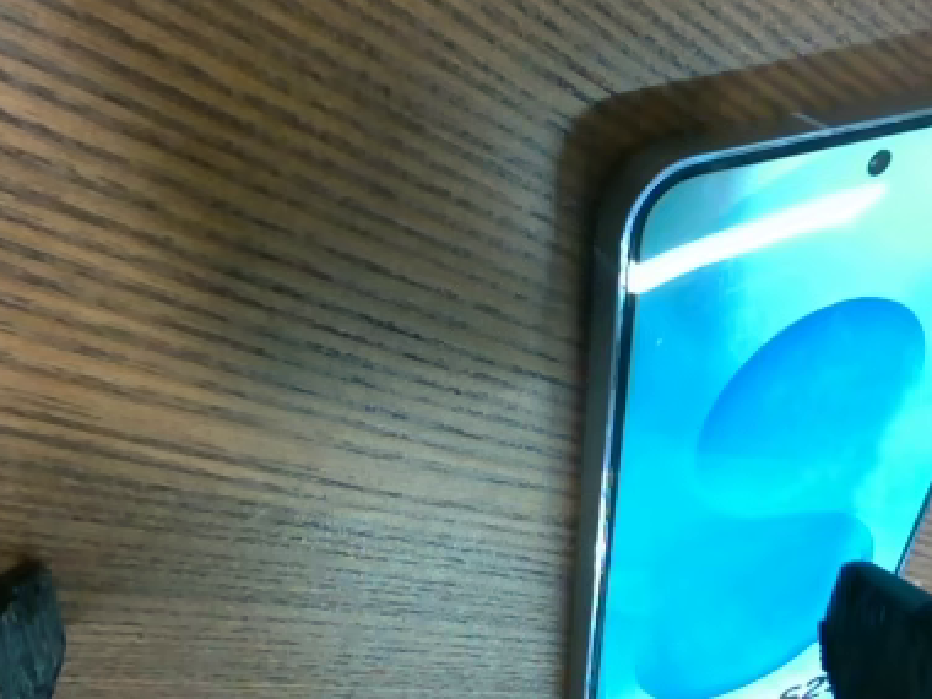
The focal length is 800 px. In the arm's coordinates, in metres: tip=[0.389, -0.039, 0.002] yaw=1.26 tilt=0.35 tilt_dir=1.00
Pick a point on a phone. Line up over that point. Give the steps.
Phone: pixel (817, 246)
Where the gripper would land: (395, 501)
Gap right in the image ≈ 0.055 m
Gap up in the image ≈ 0.034 m
Image right, in the arm's axes = (cos(yaw), sin(yaw)) = (cos(1.26), sin(1.26)) = (0.306, 0.952)
Image up, in the arm's axes = (-sin(yaw), cos(yaw)) = (-0.952, 0.306)
Move = gap right · image right + gap up · image up = 0.055 · (0.306, 0.952) + 0.034 · (-0.952, 0.306) = (-0.016, 0.063) m
Goal = tip + move = (0.389, -0.039) + (-0.016, 0.063) = (0.373, 0.024) m
Distance to move = √((-0.016)² + 0.063²) = 0.065 m
Lined up before the move (within 0.02 m)? 0.065 ≥ 0.02, so no
